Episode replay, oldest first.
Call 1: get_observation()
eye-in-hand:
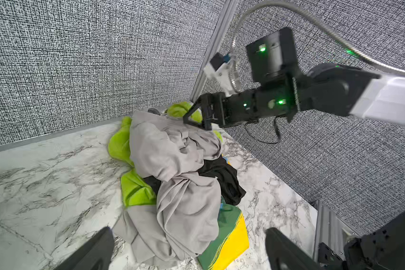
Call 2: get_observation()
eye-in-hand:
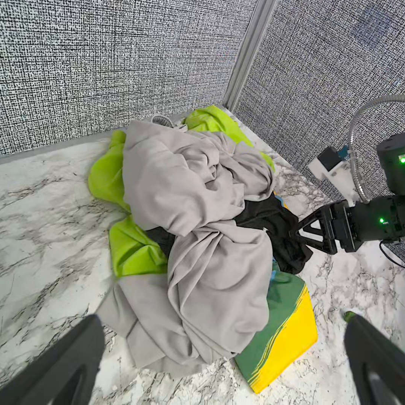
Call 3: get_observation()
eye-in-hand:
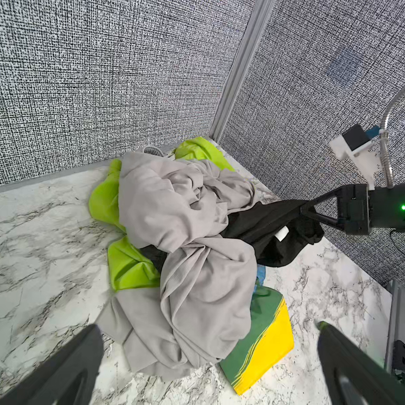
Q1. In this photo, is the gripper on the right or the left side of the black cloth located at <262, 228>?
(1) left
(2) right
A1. 1

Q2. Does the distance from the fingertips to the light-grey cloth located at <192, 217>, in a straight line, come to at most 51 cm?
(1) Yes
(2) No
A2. 1

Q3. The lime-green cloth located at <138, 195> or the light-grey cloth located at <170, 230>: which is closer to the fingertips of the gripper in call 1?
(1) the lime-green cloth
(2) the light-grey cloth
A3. 2

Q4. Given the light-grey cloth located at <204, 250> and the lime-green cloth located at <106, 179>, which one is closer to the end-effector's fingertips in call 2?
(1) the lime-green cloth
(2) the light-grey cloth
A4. 2

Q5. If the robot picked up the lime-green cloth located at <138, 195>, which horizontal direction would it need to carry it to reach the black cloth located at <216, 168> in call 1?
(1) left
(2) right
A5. 2

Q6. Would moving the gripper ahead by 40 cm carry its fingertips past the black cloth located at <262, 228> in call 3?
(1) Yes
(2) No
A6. 1

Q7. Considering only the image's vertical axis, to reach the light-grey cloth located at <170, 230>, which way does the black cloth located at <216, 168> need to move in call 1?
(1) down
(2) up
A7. 1

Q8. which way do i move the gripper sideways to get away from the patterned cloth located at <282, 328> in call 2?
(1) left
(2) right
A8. 1

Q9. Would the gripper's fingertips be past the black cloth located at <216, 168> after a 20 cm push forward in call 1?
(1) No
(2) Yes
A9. 1

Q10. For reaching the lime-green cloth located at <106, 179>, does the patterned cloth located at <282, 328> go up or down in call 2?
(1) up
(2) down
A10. 1

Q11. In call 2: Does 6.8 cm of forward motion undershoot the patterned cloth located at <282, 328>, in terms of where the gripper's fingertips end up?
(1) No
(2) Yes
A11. 2

